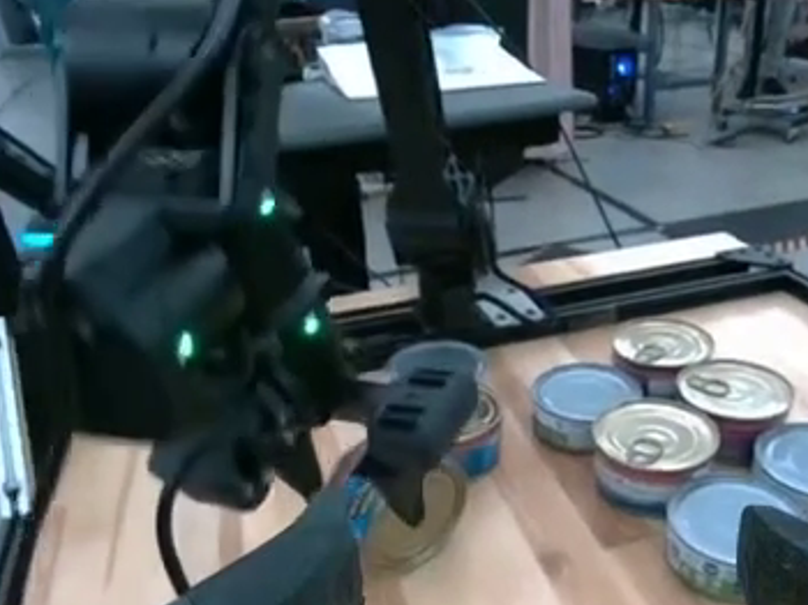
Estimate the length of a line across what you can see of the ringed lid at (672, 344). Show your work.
Physical size ≈ 8.2 cm
Edge pixels: (612, 344), (712, 344)
Size in the image = 712 − 612 = 100 px
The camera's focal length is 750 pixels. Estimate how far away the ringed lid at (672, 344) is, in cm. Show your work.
Depth = focal length × physical size / size in the image = 750 × 8.2 / 100 = 61.5 cm
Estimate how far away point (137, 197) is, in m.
0.279
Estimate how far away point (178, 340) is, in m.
0.265
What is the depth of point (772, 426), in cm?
53.2
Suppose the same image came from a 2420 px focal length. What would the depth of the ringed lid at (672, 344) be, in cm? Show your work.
Depth = focal length × physical size / size in the image = 2420 × 8.2 / 100 = 198.4 cm
